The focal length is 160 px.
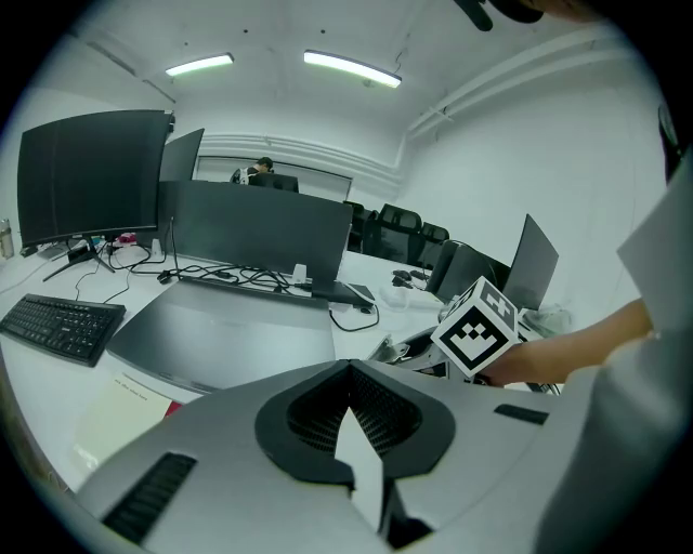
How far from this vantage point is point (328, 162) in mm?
2690

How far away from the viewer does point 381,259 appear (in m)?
1.142

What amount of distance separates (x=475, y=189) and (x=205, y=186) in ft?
7.365

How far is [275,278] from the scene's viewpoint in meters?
0.422

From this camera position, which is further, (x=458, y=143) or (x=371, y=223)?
(x=458, y=143)

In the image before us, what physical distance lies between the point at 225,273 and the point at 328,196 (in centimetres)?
324.5

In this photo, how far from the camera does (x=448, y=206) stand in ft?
5.847

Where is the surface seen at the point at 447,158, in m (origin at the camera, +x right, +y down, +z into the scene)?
(1.471, -1.742, 1.798)

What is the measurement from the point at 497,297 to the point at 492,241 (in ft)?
5.386

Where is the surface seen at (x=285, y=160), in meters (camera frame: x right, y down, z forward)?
(-1.189, -2.352, 2.699)

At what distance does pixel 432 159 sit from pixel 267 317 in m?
3.156

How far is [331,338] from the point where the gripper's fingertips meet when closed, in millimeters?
176

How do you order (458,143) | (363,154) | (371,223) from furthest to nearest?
(363,154), (458,143), (371,223)

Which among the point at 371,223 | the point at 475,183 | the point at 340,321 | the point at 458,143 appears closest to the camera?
the point at 340,321

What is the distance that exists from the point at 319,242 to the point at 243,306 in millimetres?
265

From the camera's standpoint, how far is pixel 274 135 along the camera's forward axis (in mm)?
2050

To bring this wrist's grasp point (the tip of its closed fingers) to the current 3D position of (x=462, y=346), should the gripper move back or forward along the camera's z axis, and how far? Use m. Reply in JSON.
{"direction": "forward", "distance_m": 0.026}

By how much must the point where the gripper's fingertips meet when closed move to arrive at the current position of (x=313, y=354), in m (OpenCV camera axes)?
(-0.057, 0.061, 0.122)

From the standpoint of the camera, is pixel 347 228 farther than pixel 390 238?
No

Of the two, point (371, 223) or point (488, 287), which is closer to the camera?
point (488, 287)

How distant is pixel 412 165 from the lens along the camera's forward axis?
105.62 inches

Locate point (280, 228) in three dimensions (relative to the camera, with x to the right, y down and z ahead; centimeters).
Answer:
(-17.8, -13.9, 42.1)

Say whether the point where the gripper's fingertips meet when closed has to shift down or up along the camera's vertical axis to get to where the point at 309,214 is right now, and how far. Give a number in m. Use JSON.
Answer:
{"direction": "up", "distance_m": 0.228}

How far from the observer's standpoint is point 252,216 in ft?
1.296

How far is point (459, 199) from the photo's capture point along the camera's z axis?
1.613 m

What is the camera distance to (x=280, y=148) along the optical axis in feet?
7.828

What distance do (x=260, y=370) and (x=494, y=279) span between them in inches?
33.95
